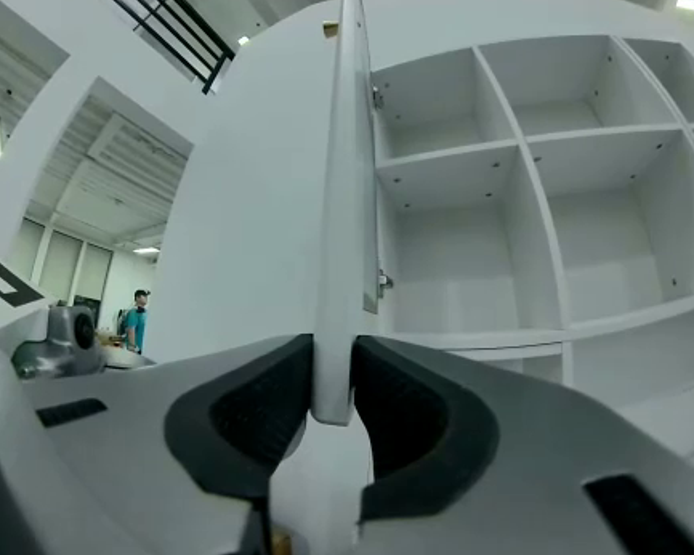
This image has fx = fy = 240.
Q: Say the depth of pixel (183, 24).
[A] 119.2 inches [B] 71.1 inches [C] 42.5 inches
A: [C]
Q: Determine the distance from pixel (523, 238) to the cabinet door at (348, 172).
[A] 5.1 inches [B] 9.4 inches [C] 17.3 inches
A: [C]
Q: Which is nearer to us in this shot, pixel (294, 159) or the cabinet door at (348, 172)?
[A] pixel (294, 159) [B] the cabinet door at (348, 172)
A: [B]
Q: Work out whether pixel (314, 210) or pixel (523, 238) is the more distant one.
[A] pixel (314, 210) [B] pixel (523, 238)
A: [A]
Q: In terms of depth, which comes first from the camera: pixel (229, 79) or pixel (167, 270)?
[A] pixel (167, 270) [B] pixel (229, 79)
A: [A]
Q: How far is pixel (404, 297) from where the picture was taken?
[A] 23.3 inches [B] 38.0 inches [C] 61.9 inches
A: [A]
